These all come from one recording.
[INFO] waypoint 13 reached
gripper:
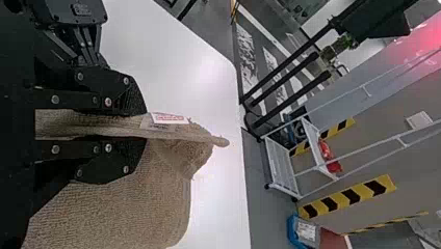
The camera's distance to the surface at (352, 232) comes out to 2.3 m.
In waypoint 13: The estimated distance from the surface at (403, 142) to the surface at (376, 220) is 1.0 m.
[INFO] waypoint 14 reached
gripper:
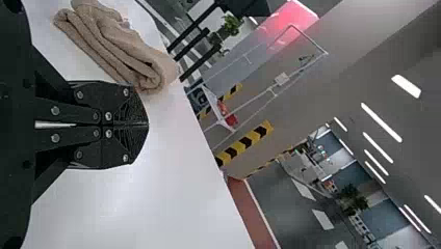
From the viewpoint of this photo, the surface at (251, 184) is 3.3 m away.
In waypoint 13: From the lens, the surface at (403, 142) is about 1.5 m away.
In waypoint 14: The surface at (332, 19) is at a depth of 2.3 m.
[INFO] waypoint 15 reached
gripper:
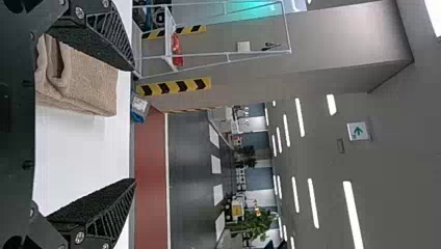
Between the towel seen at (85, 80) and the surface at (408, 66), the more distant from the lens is the surface at (408, 66).
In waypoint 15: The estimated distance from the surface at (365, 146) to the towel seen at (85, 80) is 3.5 m.
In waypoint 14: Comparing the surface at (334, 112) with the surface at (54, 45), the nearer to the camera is the surface at (54, 45).
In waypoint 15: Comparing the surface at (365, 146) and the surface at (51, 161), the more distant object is the surface at (365, 146).
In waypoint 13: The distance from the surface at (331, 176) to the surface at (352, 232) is 1.0 m.
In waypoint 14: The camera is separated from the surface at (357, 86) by 2.3 m.
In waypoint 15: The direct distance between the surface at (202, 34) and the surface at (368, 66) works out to 1.7 m.
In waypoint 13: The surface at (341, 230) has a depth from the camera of 2.3 m.
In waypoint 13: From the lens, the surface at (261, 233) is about 1.6 m away.
